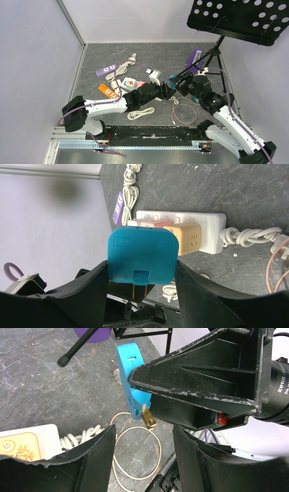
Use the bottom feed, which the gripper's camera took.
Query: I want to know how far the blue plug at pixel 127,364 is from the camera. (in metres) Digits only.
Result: 0.112
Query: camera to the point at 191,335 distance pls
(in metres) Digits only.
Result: 0.541
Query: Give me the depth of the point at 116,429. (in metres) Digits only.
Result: 0.360
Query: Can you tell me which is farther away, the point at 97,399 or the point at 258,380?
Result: point at 97,399
